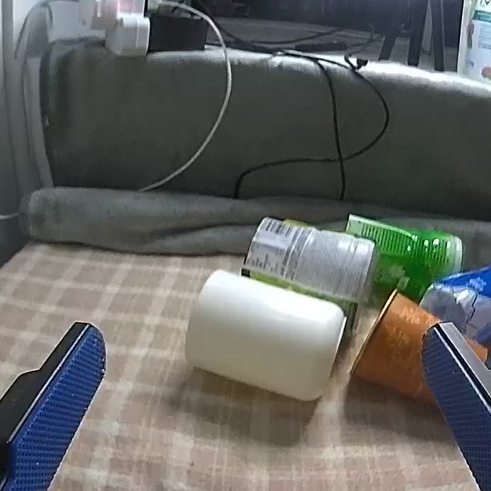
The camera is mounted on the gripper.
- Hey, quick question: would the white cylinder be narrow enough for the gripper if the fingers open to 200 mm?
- yes
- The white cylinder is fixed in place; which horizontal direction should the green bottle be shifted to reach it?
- left
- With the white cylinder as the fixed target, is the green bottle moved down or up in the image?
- down
